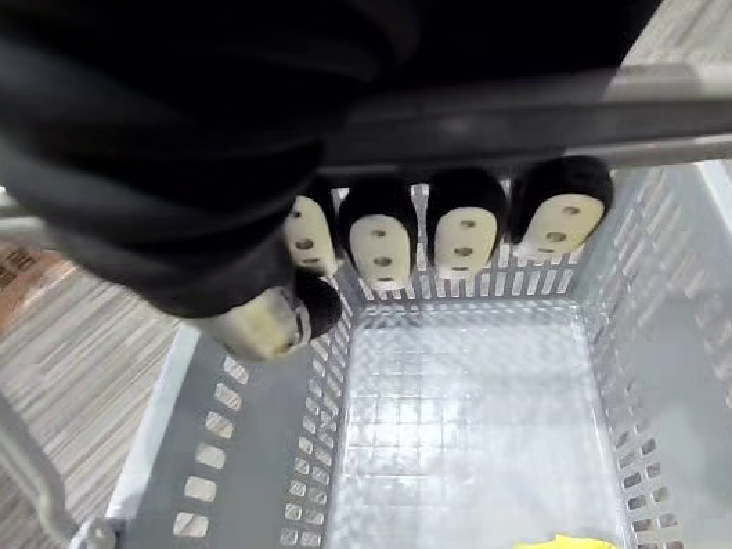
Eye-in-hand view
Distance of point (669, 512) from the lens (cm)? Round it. Point (669, 512) sits about 23 cm away.
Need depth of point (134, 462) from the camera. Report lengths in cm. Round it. Around 16 cm.
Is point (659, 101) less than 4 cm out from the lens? No.
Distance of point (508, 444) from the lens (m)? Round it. About 0.33 m.
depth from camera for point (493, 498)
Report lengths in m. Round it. About 0.31 m from the camera.
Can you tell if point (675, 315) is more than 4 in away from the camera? Yes.
